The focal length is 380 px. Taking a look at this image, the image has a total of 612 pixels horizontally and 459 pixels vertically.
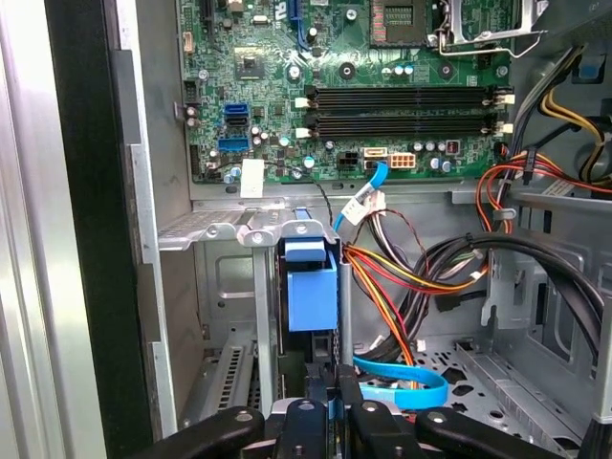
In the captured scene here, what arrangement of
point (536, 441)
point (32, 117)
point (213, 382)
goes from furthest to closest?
point (213, 382), point (536, 441), point (32, 117)

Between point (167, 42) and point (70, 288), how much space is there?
0.185m

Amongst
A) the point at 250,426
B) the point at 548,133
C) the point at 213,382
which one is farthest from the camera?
the point at 548,133

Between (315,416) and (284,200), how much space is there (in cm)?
21.4

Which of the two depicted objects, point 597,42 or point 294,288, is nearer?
point 294,288

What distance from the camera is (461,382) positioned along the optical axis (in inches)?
11.11

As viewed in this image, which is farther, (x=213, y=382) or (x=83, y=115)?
(x=213, y=382)

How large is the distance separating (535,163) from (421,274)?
4.39 inches

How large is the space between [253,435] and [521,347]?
264 mm

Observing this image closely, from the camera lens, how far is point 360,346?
1.063ft

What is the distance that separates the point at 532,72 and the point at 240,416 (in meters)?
0.329

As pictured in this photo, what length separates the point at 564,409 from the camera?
24.5 cm

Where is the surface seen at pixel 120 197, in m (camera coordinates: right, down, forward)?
(-0.066, -0.013, 0.134)

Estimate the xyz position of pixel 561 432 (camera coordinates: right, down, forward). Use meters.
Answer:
(0.154, 0.119, 0.225)

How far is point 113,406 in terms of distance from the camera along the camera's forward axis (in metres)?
0.146

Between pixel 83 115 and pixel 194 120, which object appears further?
pixel 194 120

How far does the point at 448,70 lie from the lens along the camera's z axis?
0.930 feet

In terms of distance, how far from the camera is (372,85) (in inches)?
11.10

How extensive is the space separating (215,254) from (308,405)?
216 millimetres

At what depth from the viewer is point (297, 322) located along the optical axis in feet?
0.530

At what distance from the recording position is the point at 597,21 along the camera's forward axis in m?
0.226

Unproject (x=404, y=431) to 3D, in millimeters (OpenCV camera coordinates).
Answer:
(25, 51, 97)

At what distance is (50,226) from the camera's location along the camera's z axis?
13.3cm
